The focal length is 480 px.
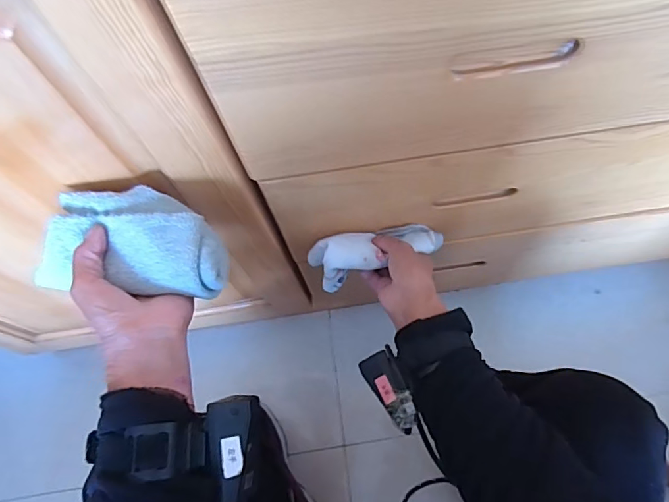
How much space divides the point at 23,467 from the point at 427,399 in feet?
2.74

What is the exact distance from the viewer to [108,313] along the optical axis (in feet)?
1.17

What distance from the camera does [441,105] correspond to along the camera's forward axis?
0.38 metres

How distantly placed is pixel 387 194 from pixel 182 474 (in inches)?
12.22

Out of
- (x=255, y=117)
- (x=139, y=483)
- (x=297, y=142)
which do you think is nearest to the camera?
(x=139, y=483)

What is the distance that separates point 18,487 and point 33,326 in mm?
356

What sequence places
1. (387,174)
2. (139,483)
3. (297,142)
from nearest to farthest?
(139,483)
(297,142)
(387,174)

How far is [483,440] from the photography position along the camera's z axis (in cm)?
35.2

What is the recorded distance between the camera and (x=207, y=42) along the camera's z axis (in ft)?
0.99

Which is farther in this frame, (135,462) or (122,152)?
(122,152)

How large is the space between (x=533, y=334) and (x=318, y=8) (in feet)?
2.38

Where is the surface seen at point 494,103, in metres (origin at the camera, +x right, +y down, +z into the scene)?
(0.129, -0.117, 0.376)

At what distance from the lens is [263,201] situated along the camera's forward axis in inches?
18.99

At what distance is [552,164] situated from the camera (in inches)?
18.48

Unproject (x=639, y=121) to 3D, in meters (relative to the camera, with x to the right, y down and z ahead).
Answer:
(0.275, -0.116, 0.414)

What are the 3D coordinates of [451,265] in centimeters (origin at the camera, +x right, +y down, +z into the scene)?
(16.5, 2.0, 66.5)

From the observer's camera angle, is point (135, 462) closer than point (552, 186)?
Yes

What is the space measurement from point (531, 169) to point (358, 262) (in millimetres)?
202

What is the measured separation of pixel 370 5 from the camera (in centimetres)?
28.6

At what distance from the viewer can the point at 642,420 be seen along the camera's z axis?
1.182 ft

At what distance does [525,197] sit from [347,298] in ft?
1.19

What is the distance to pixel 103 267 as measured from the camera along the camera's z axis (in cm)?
39.4
